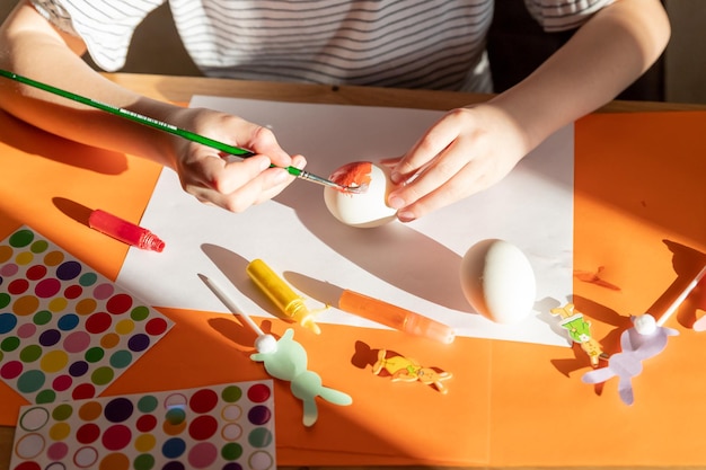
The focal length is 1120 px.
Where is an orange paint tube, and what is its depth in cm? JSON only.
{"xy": [395, 317], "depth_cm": 71.6}
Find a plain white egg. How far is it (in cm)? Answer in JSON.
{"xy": [499, 281], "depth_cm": 70.1}
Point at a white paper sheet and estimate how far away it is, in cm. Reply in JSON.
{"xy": [361, 251], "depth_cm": 76.3}
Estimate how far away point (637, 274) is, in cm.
73.2
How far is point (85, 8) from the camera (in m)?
0.84
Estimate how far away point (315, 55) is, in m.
0.94
